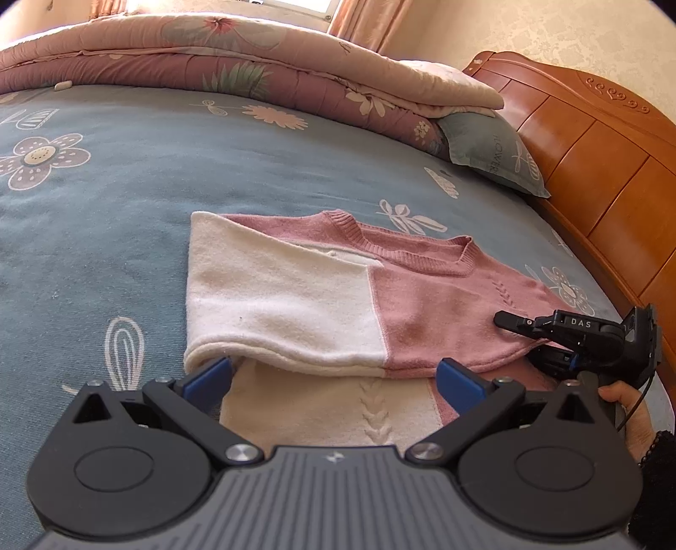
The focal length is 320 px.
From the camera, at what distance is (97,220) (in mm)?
225

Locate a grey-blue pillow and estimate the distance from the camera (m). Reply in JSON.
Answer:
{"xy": [490, 157], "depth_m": 0.784}

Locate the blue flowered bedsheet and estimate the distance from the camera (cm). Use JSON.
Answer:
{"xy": [106, 220], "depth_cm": 22.9}

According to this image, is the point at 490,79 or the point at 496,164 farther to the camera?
the point at 490,79

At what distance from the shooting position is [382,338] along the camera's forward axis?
9.12 inches

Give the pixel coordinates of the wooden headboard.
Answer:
(592, 148)

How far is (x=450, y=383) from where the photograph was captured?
0.13 m

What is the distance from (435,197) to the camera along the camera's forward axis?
0.56 metres

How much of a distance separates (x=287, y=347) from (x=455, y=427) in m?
0.14

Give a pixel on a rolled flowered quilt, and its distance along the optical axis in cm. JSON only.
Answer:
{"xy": [211, 50], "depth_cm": 57.6}

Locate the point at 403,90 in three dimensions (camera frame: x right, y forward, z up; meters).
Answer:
(0.198, 0.766, 0.563)

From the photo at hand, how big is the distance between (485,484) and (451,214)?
1.774 feet

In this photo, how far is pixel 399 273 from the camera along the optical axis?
0.31 metres

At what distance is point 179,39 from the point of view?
527 millimetres

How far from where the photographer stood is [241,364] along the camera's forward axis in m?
0.17

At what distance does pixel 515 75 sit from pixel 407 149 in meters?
0.94

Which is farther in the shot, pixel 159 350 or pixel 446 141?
pixel 446 141

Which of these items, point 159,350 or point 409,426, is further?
point 409,426

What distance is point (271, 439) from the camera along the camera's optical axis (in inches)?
6.17

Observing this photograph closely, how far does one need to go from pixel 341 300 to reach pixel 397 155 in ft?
1.84

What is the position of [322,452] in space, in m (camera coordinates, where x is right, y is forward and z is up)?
(-0.003, 0.062, -0.036)
